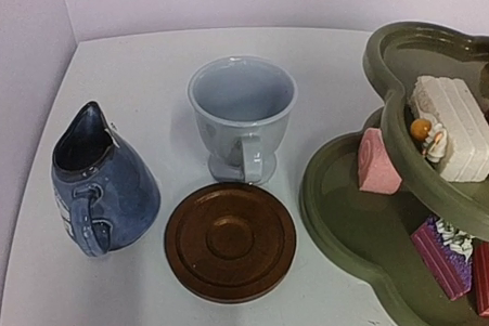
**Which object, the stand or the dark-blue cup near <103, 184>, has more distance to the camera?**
stand

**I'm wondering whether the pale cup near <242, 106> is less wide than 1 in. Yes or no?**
No.

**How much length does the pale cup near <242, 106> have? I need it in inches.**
4.5

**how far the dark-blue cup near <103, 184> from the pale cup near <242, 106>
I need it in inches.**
5.7

